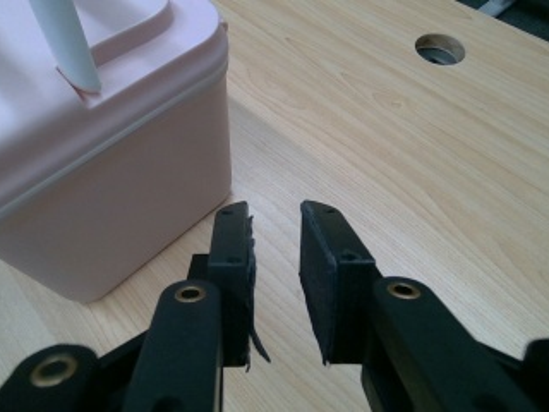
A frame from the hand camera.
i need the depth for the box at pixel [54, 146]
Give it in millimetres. Around 142 millimetres.
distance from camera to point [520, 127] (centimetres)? About 34.6 centimetres from the camera.
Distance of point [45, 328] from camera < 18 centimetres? no
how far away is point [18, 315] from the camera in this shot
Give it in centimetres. The camera is 24.3 centimetres from point [18, 315].
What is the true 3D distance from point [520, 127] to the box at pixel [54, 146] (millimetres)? Roughly 369 millimetres in a straight line.
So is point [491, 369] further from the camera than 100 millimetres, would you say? no
